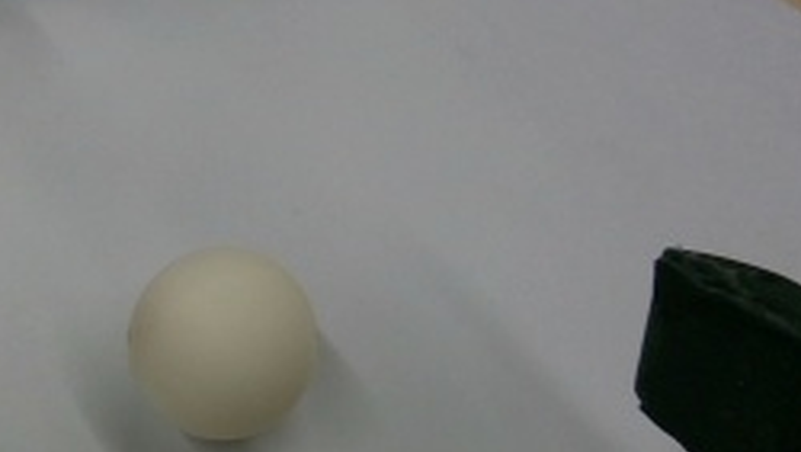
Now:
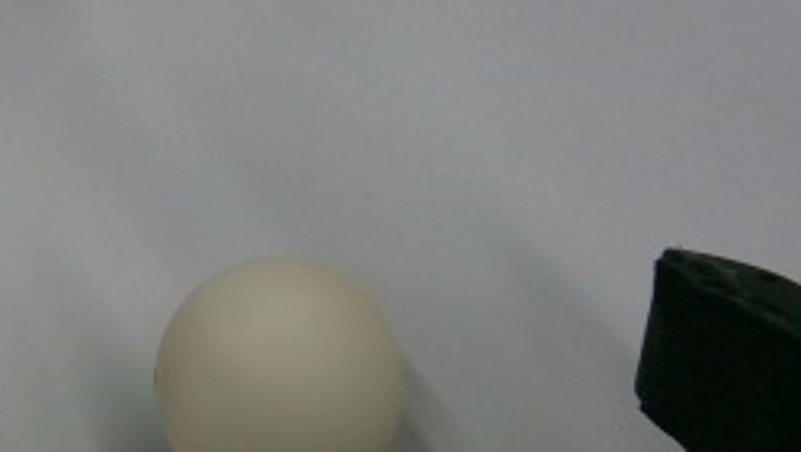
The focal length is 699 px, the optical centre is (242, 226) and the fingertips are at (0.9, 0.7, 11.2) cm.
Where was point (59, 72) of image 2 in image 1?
[43, 105]
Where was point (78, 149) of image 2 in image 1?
[59, 168]
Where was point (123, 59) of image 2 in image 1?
[97, 97]
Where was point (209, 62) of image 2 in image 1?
[168, 101]
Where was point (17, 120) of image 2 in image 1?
[7, 143]
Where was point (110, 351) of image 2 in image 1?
[87, 330]
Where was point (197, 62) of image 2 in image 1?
[158, 101]
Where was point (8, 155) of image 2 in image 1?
out of view
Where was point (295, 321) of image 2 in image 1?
[240, 295]
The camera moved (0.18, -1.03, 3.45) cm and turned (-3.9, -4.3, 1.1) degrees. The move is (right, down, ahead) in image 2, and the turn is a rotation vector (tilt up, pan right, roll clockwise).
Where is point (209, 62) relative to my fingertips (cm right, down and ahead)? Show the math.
In image 1: (168, 101)
Lens distortion: small
Without the rotation = (168, 101) rotated by (3.9, 4.3, -1.1) degrees = (217, 53)
Disparity in y = 53 − 62 = -9 px, too small to triangulate
Depth ≈ 17.5 cm
Right of the camera = (x − centre x) × depth / focal length = (209 − 242) × 17.5 / 699 = -0.8 cm
Down from the camera = (y − centre y) × depth / focal length = (62 − 226) × 17.5 / 699 = -4.1 cm
Offset = (right, down, depth) − fingertips = (-0.8, -4.1, 17.5) − (0.9, 0.7, 11.2) = (-1.7, -4.8, 6.3) cm
Would closing now pinch that exact spot? no
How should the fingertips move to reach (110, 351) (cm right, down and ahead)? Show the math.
In image 1: (87, 330)
Lens distortion: small
Without the rotation = (87, 330) rotated by (3.9, 4.3, -1.1) degrees = (144, 283)
Disparity in y = 283 − 351 = -68 px
Pixels from centre = 283 − 226 = 57 px
Depth = (focal length × move down − pixels from centre × move ahead) / disparity = (699 × (-1.03) − 57 × 3.45) / (-68) = (-719.97 − 196.65) / (-68) = -916.62 / (-68) = 13.5 cm
Right of the camera = (x − centre x) × depth / focal length = (110 − 242) × 13.5 / 699 = -2.5 cm
Down from the camera = (y − centre y) × depth / focal length = (351 − 226) × 13.5 / 699 = 2.4 cm
Offset = (right, down, depth) − fingertips = (-2.5, 2.4, 13.5) − (0.9, 0.7, 11.2) = (-3.4, 1.7, 2.3) cm
Would closing now pinch that exact spot? no
